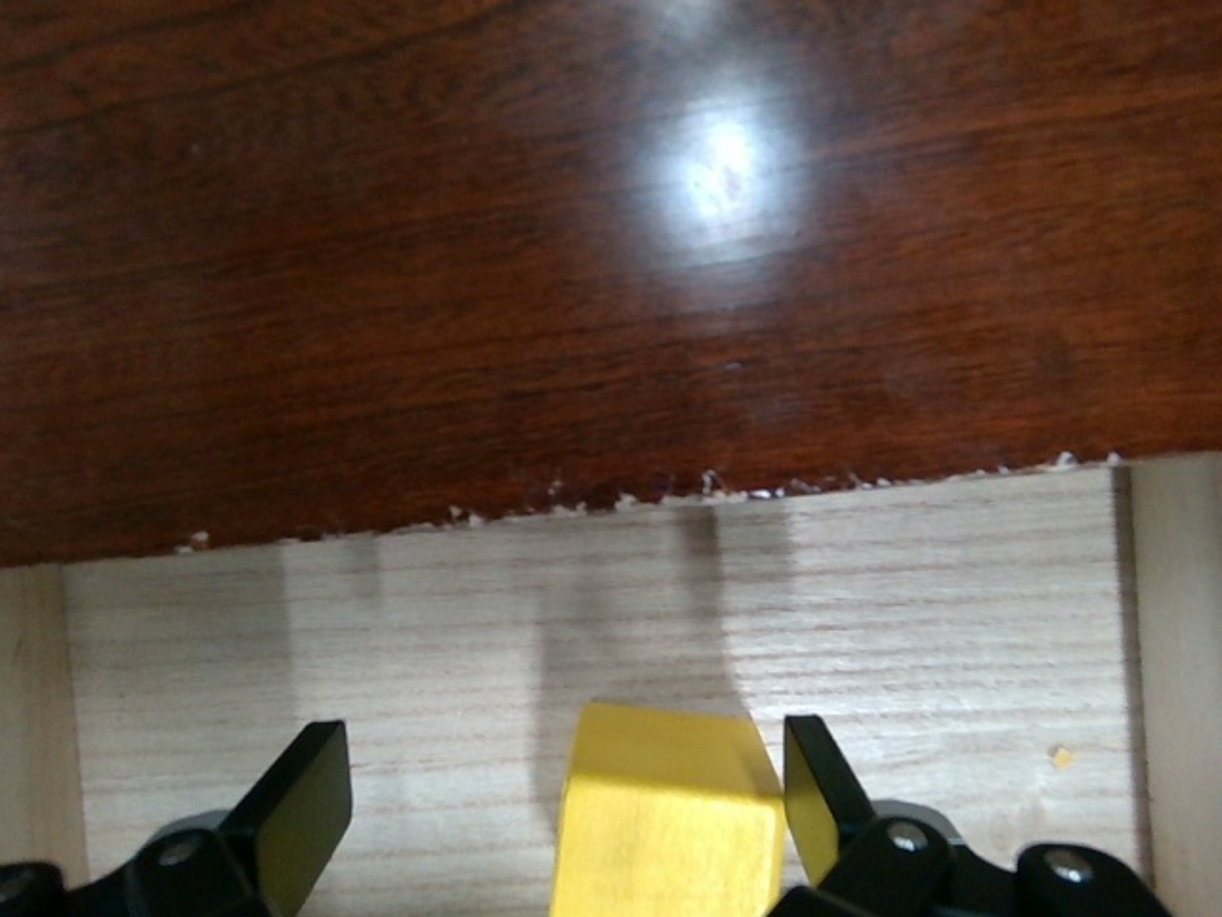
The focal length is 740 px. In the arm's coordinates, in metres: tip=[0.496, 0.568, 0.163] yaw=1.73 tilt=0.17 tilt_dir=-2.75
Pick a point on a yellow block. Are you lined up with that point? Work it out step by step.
Yellow block: at (671, 828)
Where the gripper would land: (582, 683)
Gap right in the picture ≈ 0.022 m
Gap up in the picture ≈ -0.019 m
Picture right, in the arm's axes = (cos(yaw), sin(yaw)) = (cos(1.73), sin(1.73)) = (-0.159, 0.987)
Picture up, in the arm's axes = (-sin(yaw), cos(yaw)) = (-0.987, -0.159)
Move = gap right · picture right + gap up · picture up = 0.022 · (-0.159, 0.987) + (-0.019) · (-0.987, -0.159) = (0.015, 0.025) m
New position = tip + move = (0.496, 0.568) + (0.015, 0.025) = (0.511, 0.593) m
Distance to move = √(0.015² + 0.025²) = 0.029 m
Lined up (within 0.02 m)? 0.029 ≥ 0.02, so no
